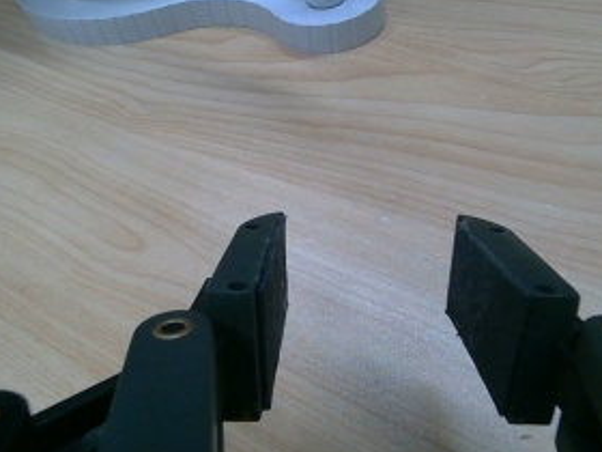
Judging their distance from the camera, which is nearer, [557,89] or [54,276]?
[54,276]

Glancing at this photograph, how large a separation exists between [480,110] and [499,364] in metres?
0.135

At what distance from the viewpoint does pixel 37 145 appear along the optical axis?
0.714 ft

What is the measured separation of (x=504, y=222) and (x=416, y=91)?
0.257 ft

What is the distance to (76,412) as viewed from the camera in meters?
0.067

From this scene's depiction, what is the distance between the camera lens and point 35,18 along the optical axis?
0.281 metres

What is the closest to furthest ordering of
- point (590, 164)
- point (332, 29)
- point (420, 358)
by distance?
point (420, 358), point (590, 164), point (332, 29)

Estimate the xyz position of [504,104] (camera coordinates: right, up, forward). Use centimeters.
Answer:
(8.4, 5.0, 18.8)

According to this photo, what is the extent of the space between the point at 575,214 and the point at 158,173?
0.156 metres

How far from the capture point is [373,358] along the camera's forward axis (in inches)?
5.09

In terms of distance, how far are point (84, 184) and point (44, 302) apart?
5.6 cm

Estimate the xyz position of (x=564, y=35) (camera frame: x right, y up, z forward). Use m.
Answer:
(0.123, 0.089, 0.212)

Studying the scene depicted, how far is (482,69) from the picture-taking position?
204 millimetres

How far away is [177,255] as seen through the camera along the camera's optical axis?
0.164 m

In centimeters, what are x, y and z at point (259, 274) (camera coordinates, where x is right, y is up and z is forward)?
(-0.7, -0.9, 8.2)

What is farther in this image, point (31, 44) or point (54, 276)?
point (31, 44)

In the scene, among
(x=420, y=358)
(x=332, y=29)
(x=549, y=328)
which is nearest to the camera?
(x=549, y=328)

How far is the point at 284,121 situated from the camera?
7.94 inches

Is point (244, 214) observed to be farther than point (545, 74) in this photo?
No

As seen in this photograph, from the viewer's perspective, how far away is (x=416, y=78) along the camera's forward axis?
0.208m

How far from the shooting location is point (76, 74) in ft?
0.830

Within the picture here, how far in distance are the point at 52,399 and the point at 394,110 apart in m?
0.159

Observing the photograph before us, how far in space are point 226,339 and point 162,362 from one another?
14 millimetres
